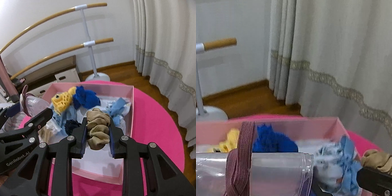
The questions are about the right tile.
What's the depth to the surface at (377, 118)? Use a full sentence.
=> In this image, the depth of the surface at (377, 118) is roughly 107.5 cm.
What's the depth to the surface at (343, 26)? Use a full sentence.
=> In this image, the depth of the surface at (343, 26) is roughly 108.8 cm.
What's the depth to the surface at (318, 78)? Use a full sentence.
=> In this image, the depth of the surface at (318, 78) is roughly 136.0 cm.
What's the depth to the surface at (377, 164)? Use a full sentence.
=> In this image, the depth of the surface at (377, 164) is roughly 15.8 cm.
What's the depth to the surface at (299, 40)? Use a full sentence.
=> In this image, the depth of the surface at (299, 40) is roughly 135.4 cm.
